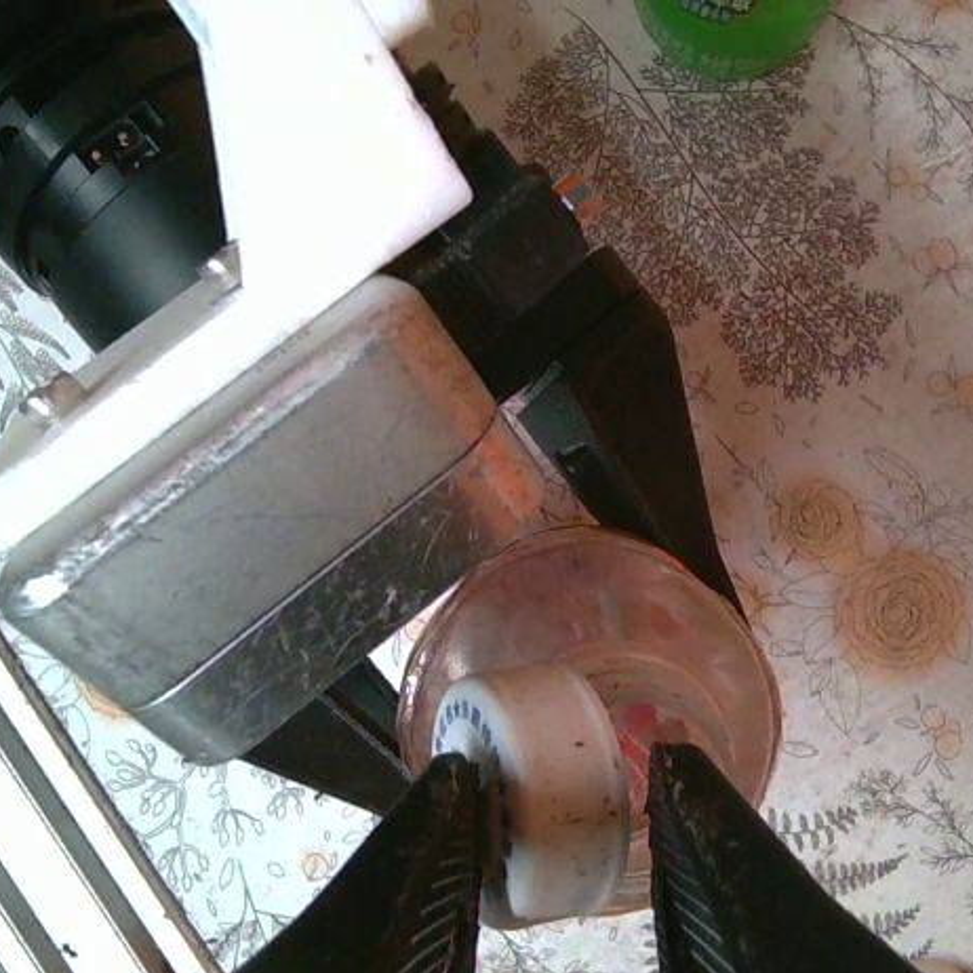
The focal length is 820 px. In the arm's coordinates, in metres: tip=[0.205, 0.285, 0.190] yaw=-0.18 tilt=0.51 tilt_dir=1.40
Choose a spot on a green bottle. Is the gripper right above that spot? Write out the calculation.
Green bottle: pixel (729, 41)
Spot straight below the gripper: (570, 787)
Offset right in the picture ≈ 0.052 m
Offset up in the picture ≈ 0.182 m
Picture right, in the arm's axes = (cos(yaw), sin(yaw)) = (cos(-0.18), sin(-0.18)) = (0.984, -0.179)
Picture up, in the arm's axes = (-sin(yaw), cos(yaw)) = (0.179, 0.984)
Move = offset right × picture right + offset up × picture up = 0.052 × (0.984, -0.179) + 0.182 × (0.179, 0.984) = (0.084, 0.170) m
Target = tip + move = (0.205, 0.285) + (0.084, 0.170) = (0.289, 0.455) m
Length of the move = √(0.084² + 0.170²) = 0.190 m
Lined up (within 0.02 m)? 0.190 ≥ 0.02, so no
